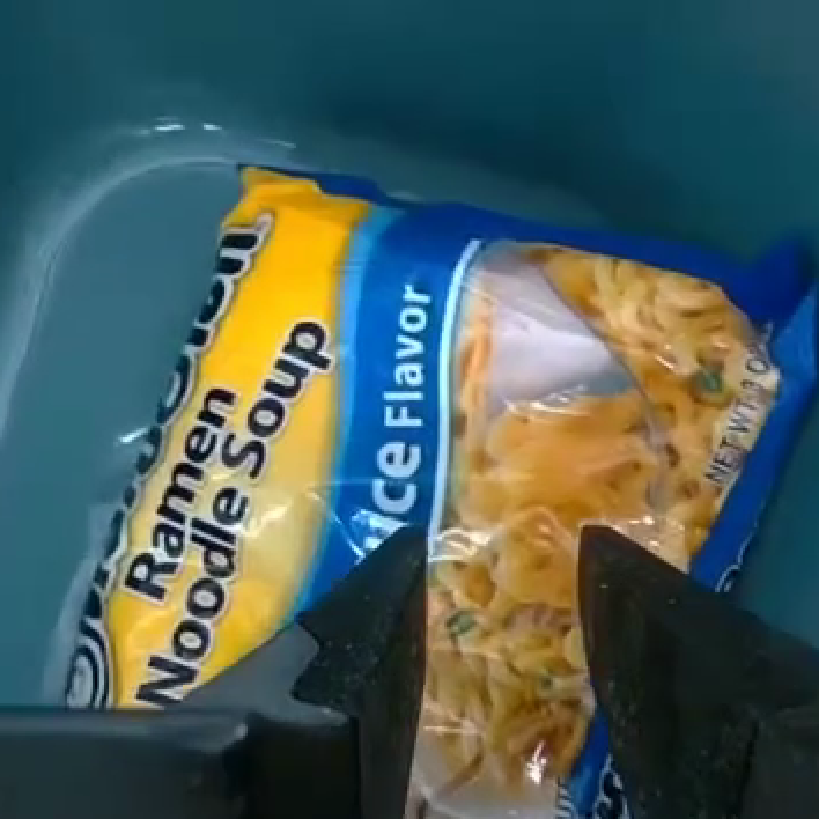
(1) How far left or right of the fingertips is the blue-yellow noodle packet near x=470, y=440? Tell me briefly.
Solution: Looks like 0.3 cm left.
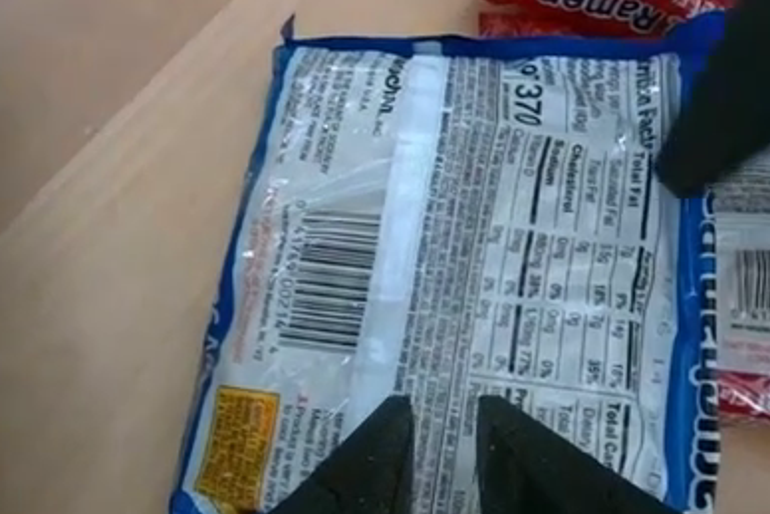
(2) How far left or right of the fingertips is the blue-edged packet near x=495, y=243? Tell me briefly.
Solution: Looks like 1.5 cm right.
